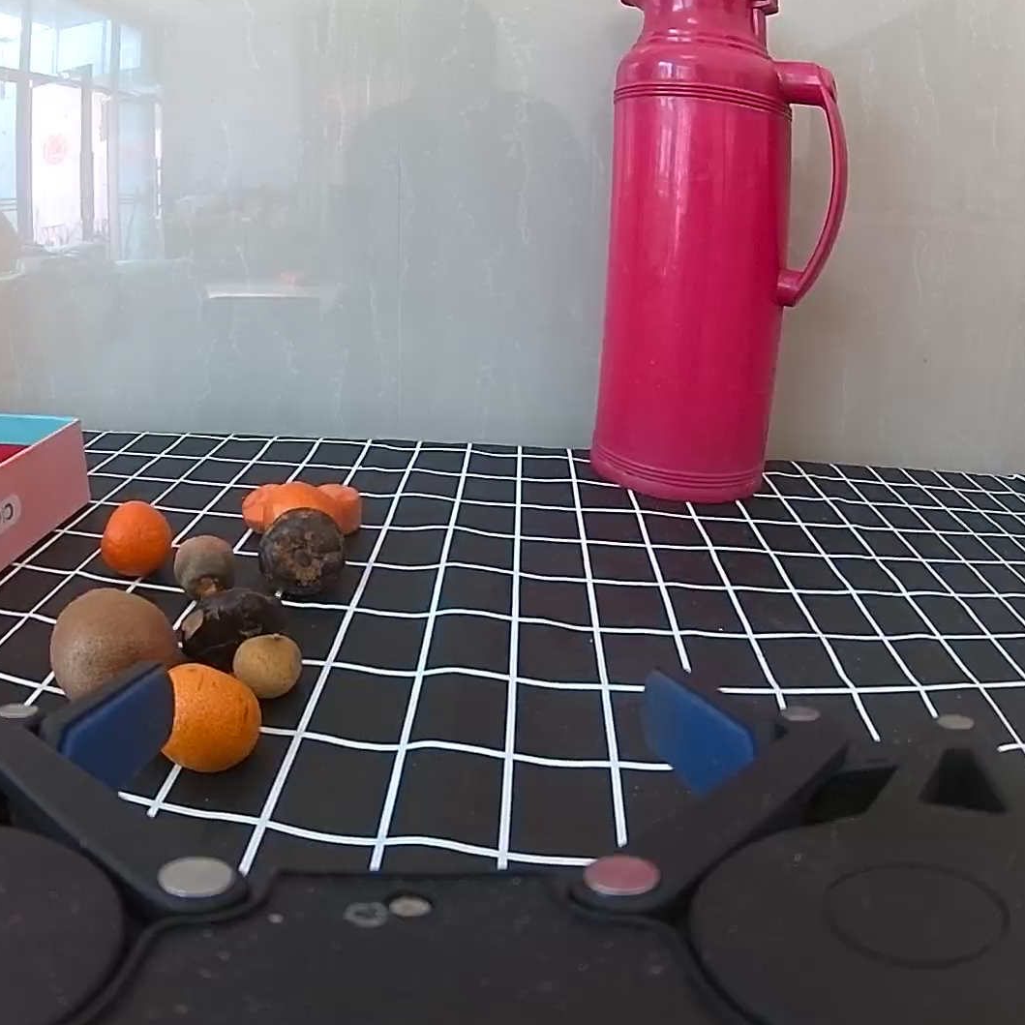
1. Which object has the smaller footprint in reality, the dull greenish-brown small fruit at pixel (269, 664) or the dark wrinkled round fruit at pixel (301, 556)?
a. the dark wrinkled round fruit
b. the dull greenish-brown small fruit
b
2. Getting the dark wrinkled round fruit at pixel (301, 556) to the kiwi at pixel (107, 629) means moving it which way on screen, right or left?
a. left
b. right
a
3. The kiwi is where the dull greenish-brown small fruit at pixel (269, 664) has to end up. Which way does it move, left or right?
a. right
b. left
b
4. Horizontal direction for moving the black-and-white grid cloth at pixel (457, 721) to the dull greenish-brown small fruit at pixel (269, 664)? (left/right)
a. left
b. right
a
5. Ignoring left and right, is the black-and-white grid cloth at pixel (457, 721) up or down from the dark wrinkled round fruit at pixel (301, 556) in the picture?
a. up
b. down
b
